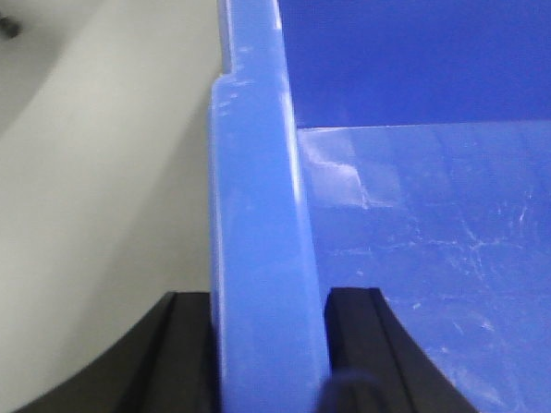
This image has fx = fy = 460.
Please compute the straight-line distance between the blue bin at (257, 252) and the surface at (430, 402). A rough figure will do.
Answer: 4cm.
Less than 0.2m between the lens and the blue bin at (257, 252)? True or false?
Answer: True.
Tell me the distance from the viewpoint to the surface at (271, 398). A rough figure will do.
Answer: 9cm.
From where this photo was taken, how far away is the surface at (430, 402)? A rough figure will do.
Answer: 8cm.
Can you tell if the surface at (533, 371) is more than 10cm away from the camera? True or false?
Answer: True.
